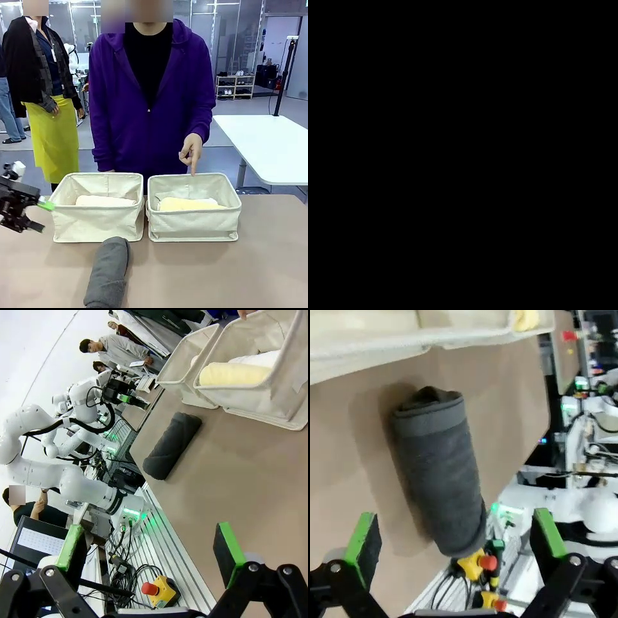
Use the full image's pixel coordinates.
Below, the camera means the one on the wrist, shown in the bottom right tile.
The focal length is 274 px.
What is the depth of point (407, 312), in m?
0.325
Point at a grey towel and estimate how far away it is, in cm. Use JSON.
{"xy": [437, 471], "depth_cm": 29.7}
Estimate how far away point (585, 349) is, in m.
3.317
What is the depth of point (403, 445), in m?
0.296
